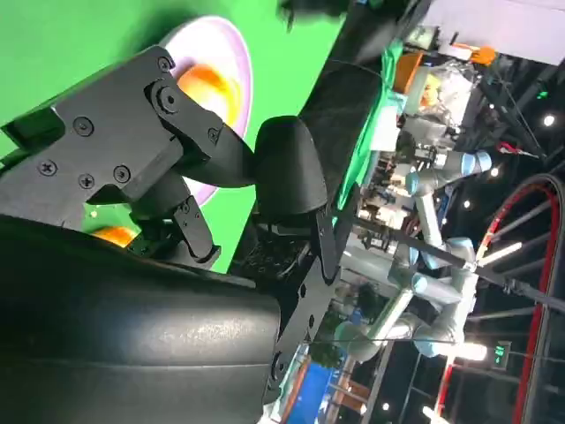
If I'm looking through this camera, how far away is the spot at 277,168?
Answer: 11.7 cm.
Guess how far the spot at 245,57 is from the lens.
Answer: 35.6 cm.
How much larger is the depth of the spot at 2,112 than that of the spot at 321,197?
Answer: 8.1 cm.
